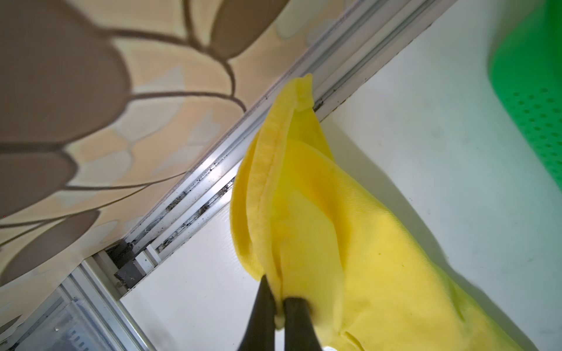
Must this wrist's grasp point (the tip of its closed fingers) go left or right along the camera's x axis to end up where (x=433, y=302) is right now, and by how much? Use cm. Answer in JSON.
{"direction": "right", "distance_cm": 14.4}

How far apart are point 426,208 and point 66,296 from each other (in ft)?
1.742

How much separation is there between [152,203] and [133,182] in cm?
11.4

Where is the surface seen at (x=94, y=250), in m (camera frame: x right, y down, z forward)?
(-0.282, 0.106, 0.297)

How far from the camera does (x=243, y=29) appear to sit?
13.9 centimetres

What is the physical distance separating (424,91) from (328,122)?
0.303 feet

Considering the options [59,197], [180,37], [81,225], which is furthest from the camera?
[81,225]

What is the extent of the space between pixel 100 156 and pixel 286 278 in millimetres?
156

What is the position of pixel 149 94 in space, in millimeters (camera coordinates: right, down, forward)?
(-86, -49, 128)

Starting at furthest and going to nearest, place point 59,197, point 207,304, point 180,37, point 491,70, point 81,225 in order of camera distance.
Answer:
1. point 207,304
2. point 81,225
3. point 491,70
4. point 59,197
5. point 180,37

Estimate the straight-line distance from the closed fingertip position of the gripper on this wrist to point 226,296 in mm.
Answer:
209

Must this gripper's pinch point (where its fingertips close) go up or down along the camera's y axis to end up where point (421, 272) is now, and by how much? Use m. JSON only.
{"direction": "down", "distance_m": 0.034}

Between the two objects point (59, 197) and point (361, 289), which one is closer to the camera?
point (59, 197)

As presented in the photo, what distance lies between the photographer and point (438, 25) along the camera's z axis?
0.180 m

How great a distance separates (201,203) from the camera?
0.897 feet

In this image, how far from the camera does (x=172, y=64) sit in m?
0.122

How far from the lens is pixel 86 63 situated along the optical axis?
0.089 m

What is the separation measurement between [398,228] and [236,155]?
0.690 feet

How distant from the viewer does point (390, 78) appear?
19.2 centimetres

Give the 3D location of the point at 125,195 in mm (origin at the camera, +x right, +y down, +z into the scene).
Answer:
(-175, 21, 222)

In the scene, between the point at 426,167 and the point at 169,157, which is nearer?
the point at 426,167

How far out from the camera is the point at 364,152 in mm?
206

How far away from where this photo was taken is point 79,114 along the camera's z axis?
10.6 cm

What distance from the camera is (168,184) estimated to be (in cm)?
28.9

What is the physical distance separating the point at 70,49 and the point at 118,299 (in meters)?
0.359

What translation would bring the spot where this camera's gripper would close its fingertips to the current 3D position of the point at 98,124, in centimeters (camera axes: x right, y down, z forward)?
(-11.1, -8.0, 2.6)
